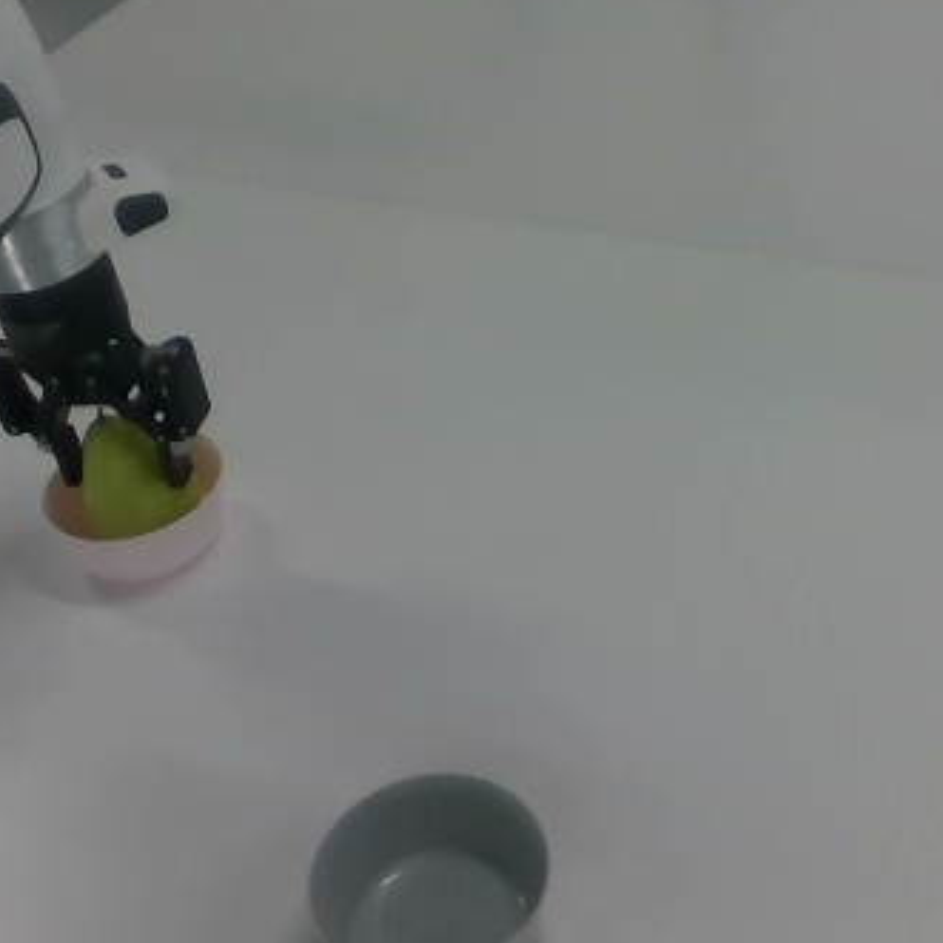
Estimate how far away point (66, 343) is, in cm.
102.4
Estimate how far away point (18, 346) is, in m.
1.031
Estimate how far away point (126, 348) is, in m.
1.056
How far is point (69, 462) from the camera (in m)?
1.124
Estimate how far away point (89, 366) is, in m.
1.060
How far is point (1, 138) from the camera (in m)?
0.902
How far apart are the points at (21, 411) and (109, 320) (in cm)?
12.3
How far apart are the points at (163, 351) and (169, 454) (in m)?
0.078
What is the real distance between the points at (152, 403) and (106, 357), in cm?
4.5
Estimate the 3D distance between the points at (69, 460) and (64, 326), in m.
0.140
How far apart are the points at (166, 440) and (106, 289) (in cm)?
10.8
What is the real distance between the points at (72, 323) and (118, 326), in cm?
3.3
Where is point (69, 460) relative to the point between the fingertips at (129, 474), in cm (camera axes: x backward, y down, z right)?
0.2, -0.9, -3.8
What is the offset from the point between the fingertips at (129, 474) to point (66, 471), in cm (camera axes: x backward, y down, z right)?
0.3, -0.2, -4.0
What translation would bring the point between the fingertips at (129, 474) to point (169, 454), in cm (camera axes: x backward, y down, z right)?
3.6, -1.6, 3.2
